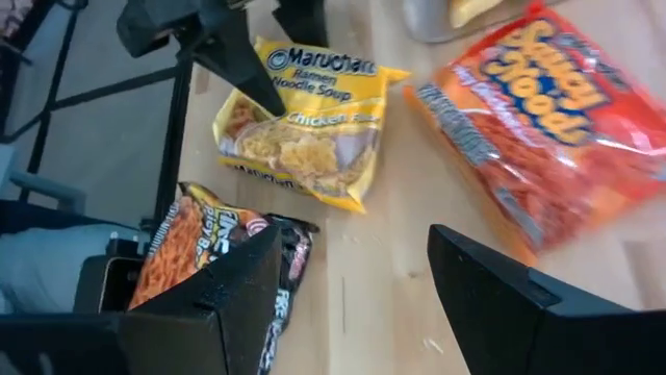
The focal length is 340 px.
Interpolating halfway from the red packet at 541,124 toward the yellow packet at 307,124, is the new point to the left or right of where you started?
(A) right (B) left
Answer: B
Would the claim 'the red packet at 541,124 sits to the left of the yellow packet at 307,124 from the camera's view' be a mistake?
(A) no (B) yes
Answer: B
